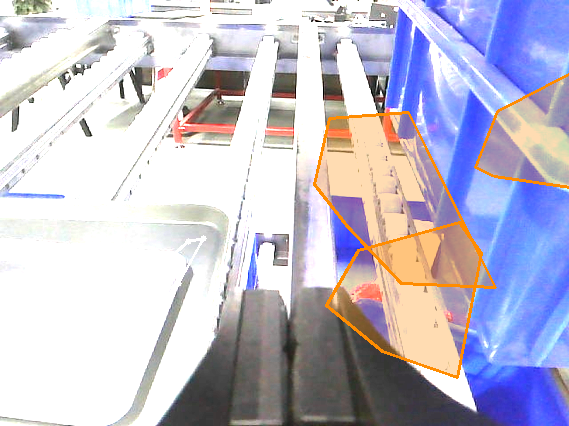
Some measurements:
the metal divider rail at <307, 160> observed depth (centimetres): 51.9
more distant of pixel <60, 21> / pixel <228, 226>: pixel <60, 21>
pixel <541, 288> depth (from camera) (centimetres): 24.4
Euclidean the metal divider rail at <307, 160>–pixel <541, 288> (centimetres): 31.3
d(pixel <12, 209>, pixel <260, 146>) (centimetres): 30.2
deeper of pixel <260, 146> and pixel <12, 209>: pixel <260, 146>
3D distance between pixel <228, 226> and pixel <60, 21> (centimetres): 87.7
